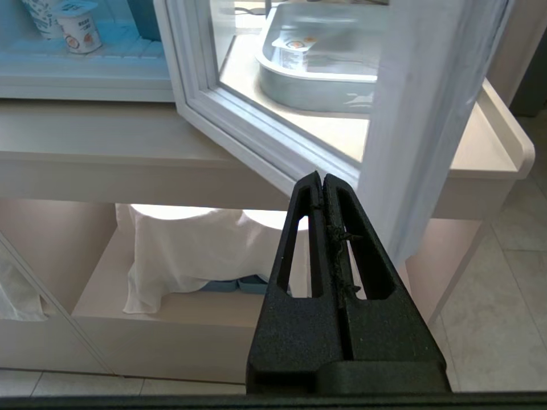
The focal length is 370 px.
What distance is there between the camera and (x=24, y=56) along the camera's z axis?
1.970 feet

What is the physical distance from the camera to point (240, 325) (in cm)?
85.2

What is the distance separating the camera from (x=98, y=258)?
985 mm

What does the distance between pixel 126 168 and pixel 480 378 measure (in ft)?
4.047

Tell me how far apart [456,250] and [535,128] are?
173.5 cm

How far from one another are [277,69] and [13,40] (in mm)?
444

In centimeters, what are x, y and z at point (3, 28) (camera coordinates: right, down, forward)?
(-43.0, -28.3, 60.7)

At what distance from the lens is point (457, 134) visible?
233mm

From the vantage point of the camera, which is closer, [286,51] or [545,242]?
[286,51]

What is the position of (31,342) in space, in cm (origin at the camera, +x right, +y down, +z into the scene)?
(-65.2, 37.1, 101.6)

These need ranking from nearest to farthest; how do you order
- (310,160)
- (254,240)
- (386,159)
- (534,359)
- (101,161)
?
(386,159) < (310,160) < (101,161) < (254,240) < (534,359)

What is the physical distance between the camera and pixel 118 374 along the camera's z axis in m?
1.159

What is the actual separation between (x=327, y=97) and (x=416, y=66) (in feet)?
1.146

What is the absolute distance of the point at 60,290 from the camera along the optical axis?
2.785 ft

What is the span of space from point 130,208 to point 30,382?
775 mm

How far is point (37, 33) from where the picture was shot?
2.130 feet

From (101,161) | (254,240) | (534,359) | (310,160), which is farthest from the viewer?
(534,359)

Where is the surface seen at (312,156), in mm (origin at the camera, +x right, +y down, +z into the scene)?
(38, -47, 358)

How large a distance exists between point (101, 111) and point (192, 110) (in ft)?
0.569

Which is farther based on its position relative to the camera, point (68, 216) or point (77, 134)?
point (68, 216)

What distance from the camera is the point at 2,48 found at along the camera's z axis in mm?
607

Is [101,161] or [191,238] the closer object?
[101,161]

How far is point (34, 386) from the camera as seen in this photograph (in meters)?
1.150
